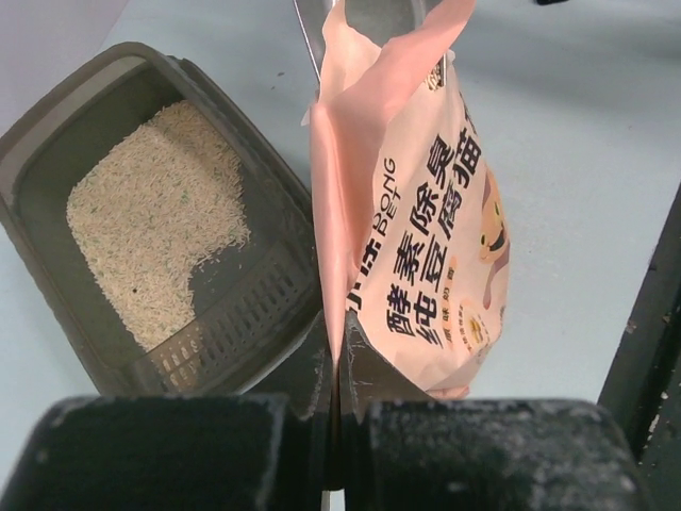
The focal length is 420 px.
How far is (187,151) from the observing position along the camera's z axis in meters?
0.487

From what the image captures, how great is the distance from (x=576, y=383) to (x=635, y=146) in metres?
0.233

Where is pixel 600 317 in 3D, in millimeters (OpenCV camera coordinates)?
(229, 53, 368)

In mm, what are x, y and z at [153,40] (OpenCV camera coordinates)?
(-251, -287, 543)

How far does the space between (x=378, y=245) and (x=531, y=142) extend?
32.0cm

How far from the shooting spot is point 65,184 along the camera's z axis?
488 millimetres

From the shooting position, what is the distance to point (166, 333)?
1.446ft

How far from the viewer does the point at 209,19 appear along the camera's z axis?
532mm

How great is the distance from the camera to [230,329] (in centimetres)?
35.5

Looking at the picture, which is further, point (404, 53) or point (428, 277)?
point (428, 277)

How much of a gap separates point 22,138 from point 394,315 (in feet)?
1.431

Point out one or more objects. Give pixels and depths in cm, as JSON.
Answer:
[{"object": "salmon-pink bag", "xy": [426, 213], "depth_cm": 20.4}, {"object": "litter box", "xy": [245, 319], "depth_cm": 35.4}, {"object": "pale green table", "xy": [596, 149], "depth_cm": 40.0}, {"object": "clean litter", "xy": [149, 234], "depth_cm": 47.2}]

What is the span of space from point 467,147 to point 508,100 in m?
0.252

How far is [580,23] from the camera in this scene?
43.1 cm

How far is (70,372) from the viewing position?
461mm

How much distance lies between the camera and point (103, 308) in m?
0.441

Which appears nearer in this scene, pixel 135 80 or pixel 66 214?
pixel 135 80

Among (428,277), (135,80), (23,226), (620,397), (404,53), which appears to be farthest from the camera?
(135,80)
